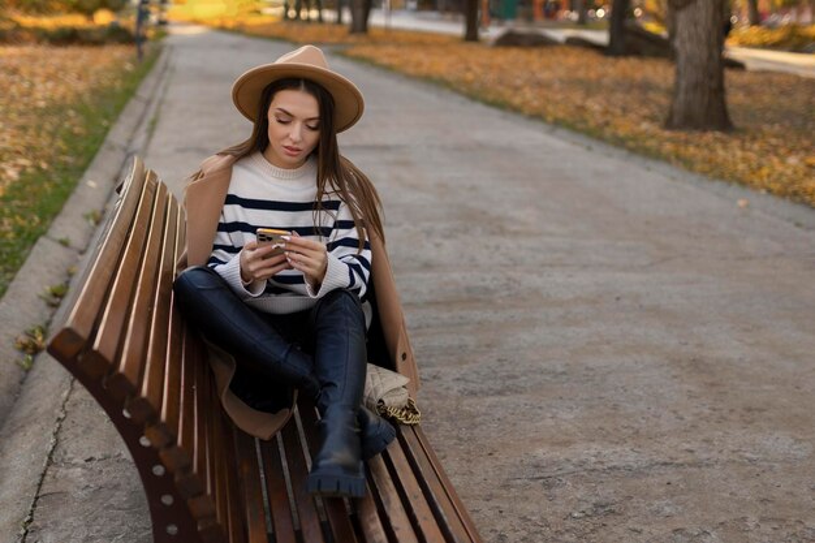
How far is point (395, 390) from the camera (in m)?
3.182
